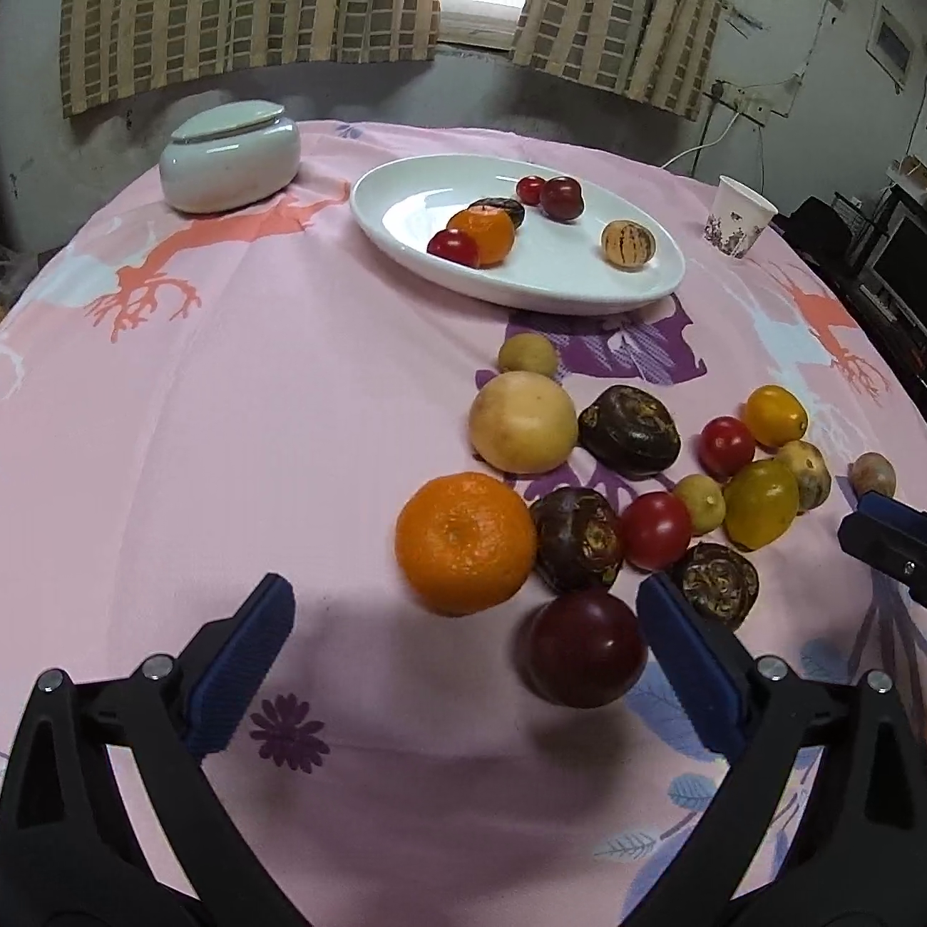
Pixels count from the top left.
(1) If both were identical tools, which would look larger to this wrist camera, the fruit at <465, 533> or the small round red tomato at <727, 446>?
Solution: the fruit
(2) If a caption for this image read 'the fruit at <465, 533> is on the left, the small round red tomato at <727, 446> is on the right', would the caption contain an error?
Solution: no
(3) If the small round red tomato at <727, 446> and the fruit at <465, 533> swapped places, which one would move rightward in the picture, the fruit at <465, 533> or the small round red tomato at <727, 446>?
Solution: the fruit
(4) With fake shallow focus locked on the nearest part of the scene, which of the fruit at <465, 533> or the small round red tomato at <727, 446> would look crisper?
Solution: the fruit
